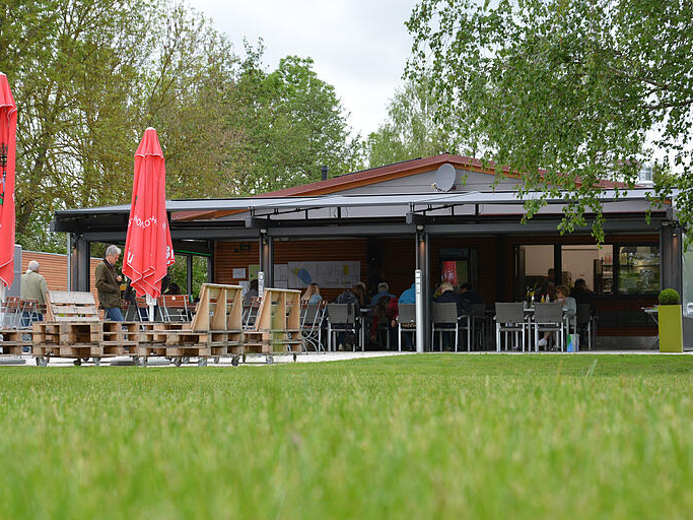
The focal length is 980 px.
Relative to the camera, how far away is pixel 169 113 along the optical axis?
3226 centimetres

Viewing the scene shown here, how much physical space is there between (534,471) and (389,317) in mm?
19044

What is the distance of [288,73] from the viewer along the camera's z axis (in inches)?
2072

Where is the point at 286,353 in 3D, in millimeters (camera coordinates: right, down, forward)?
(-896, 1405, 14656)

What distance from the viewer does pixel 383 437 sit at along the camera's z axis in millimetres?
2945

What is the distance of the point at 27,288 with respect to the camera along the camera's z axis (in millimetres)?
16464

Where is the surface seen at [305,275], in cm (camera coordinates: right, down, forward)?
(-108, 42, 2605)

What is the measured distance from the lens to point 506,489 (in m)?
1.92

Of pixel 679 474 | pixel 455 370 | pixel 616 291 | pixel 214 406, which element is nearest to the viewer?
pixel 679 474

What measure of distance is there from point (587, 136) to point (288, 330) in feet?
18.1

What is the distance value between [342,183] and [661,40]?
13845mm

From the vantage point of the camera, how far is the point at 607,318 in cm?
2358

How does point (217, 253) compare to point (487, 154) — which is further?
point (217, 253)

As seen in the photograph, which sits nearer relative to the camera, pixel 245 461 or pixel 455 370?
pixel 245 461

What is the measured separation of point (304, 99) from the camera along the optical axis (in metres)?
50.5

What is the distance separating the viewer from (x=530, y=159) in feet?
37.4

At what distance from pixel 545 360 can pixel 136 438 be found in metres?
11.8

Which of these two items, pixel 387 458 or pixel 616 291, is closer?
pixel 387 458

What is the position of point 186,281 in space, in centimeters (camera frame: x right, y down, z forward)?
(-515, 70, 3145)

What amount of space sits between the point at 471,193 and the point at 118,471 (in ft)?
62.8

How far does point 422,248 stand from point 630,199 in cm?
403

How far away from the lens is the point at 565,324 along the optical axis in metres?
20.3

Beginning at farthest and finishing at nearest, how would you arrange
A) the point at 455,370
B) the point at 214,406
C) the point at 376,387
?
1. the point at 455,370
2. the point at 376,387
3. the point at 214,406
